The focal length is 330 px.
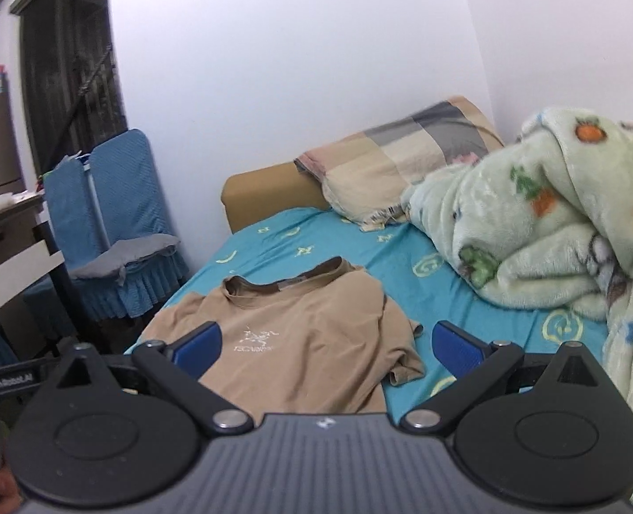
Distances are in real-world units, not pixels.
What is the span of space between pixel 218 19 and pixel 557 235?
1.375m

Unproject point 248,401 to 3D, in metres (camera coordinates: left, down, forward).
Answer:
(0.083, 0.175, 0.365)

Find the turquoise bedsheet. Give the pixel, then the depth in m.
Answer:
[415,290], 0.561 m

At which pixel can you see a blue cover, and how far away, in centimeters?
(114, 202), 130.7 centimeters

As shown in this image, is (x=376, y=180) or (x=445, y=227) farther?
(x=376, y=180)

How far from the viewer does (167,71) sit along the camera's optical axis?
3.737 ft

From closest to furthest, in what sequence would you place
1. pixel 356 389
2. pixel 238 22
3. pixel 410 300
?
pixel 356 389
pixel 410 300
pixel 238 22

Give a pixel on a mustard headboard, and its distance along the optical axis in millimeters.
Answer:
[269,189], 1145 millimeters

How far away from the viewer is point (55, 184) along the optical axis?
1.309m

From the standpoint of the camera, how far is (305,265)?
28.51 inches

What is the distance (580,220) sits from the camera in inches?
13.05

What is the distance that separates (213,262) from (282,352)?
50.3 centimetres

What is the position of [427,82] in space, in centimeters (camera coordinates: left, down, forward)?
(-42.2, -67.0, 108.2)

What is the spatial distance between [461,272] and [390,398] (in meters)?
0.248

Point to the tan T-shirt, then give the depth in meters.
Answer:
[305, 348], 0.429 meters

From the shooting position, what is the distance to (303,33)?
1.052 metres

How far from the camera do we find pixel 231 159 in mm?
1259

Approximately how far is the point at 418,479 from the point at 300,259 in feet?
2.355

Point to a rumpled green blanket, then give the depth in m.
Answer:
(557, 237), 0.351 m

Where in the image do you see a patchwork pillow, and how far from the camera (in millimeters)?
(393, 166), 936 millimeters

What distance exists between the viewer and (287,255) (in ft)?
2.604

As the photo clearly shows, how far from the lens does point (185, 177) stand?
1309mm

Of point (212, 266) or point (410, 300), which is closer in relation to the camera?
point (410, 300)
